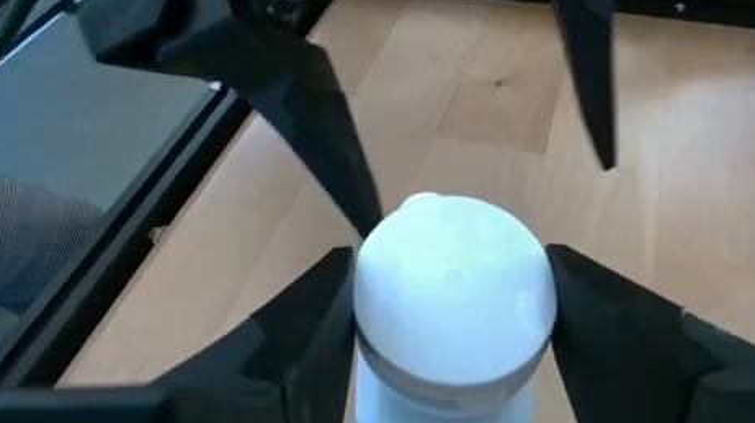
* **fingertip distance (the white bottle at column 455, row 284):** 0.4 inches
